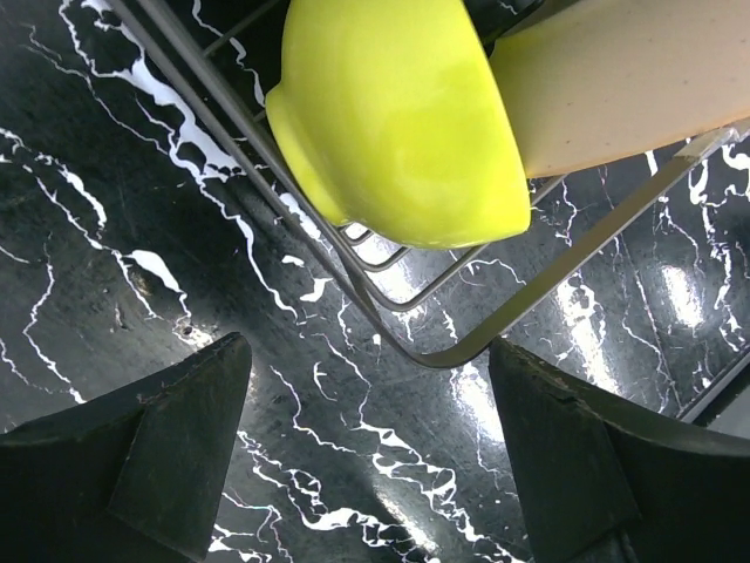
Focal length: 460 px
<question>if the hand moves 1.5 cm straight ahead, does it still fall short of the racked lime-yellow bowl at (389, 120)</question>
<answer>yep</answer>
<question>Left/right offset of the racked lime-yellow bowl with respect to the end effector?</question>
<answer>right 0.5 cm</answer>
